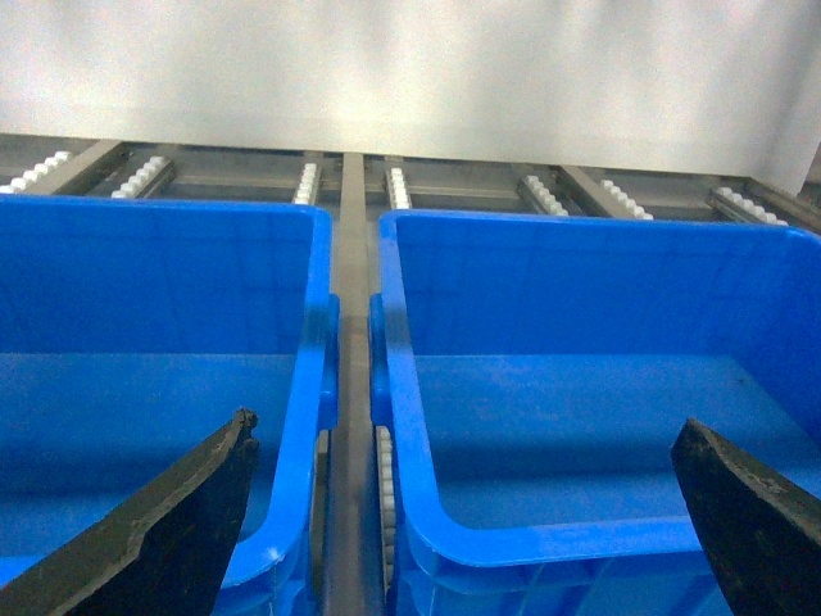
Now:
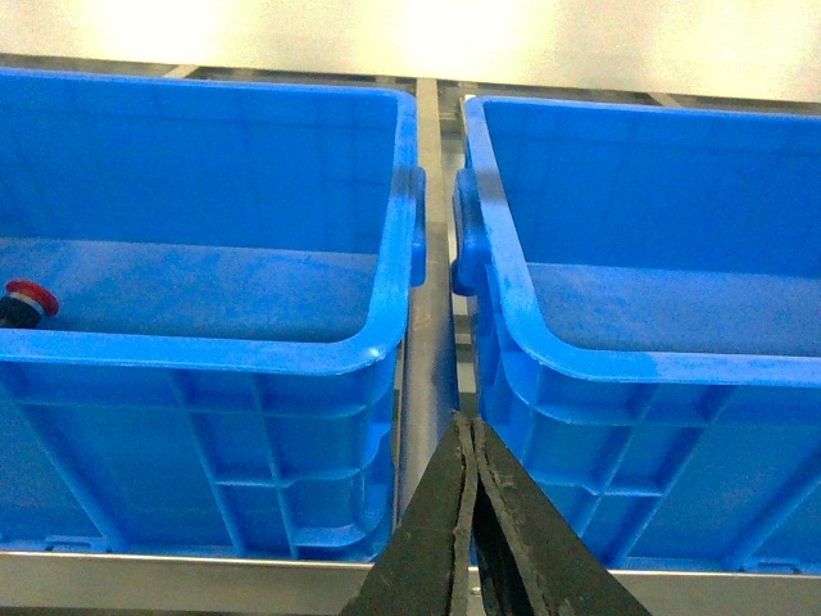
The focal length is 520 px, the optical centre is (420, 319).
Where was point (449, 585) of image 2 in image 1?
on the gripper
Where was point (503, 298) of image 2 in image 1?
[400, 469]
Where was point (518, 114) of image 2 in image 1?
[430, 227]
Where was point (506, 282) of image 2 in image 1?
[404, 452]
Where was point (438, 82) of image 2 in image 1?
[364, 157]
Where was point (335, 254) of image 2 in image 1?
[258, 356]
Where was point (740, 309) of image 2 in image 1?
[645, 393]
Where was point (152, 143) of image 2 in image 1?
[61, 258]
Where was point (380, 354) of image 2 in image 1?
[279, 556]
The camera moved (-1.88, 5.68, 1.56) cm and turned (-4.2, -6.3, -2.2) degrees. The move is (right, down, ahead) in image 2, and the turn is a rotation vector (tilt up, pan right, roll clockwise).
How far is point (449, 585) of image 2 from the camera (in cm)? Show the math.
Same point in image 1: it moves with the camera, so can't triangulate
Estimated depth: about 6.3 cm
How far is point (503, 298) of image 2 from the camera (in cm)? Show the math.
Same point in image 1: (400, 469)
Lens distortion: small
Corrected for the turn = (400, 469) rotated by (4.2, 6.3, 2.2) degrees = (452, 429)
Disparity in y = 429 - 298 = 131 px
Pixels from centre = 429 - 319 = 110 px
Depth = (focal length * move down - pixels from centre * move ahead) / disparity = (520 * 5.68 - 110 * 1.56) / 131 = (2953.6 - 171.6) / 131 = 2782 / 131 = 21.2 cm
